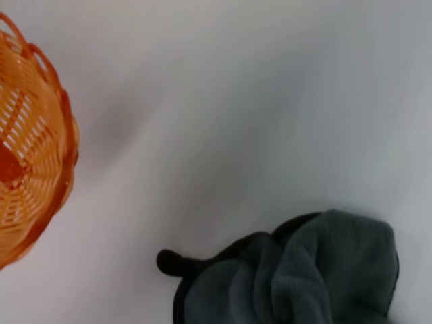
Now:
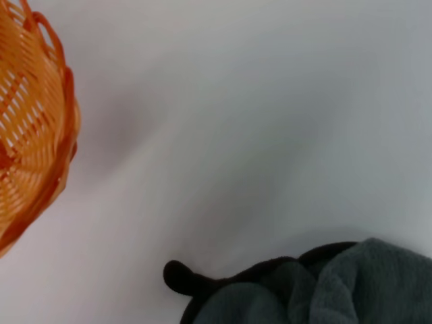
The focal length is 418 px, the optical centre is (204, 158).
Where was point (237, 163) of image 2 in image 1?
[217, 151]
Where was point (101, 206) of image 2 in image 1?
[103, 197]
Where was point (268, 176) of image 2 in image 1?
[244, 161]
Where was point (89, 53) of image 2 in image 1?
[80, 64]
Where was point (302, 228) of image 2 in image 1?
[274, 203]
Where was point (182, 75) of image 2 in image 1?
[164, 78]
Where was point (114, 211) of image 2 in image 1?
[115, 201]
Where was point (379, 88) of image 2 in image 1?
[335, 78]
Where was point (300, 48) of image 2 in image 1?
[265, 46]
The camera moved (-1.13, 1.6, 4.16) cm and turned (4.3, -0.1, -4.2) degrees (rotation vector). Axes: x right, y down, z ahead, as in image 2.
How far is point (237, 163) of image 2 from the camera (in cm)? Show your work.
Match in image 1: (217, 151)
Lens distortion: small
Corrected for the turn = (217, 151) rotated by (-4.3, 0.1, 4.2) degrees = (217, 183)
Disparity in x = 217 − 237 = -20 px
Pixels from centre = 217 − 204 = 13 px
Depth = (focal length × move right − pixels from centre × move ahead) ÷ disparity = (418 × (-1.13) − 13 × 4.16) ÷ (-20) = (-472.34 − 54.08) ÷ (-20) = -526.42 ÷ (-20) = 26.3 cm
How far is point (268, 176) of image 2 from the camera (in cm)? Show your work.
Match in image 1: (244, 161)
Lens distortion: small
Corrected for the turn = (244, 161) rotated by (-4.3, 0.1, 4.2) degrees = (243, 195)
Disparity in x = 243 − 268 = -25 px
Pixels from centre = 243 − 204 = 39 px
Depth = (focal length × move right − pixels from centre × move ahead) ÷ disparity = (418 × (-1.13) − 39 × 4.16) ÷ (-25) = (-472.34 − 162.24) ÷ (-25) = -634.58 ÷ (-25) = 25.4 cm
